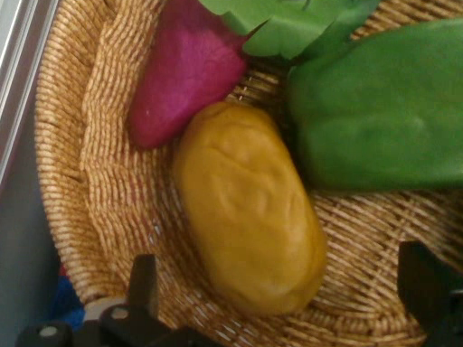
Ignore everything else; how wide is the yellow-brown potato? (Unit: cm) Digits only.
5
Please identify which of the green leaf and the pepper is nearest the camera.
pepper
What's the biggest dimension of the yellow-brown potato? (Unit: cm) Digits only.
9
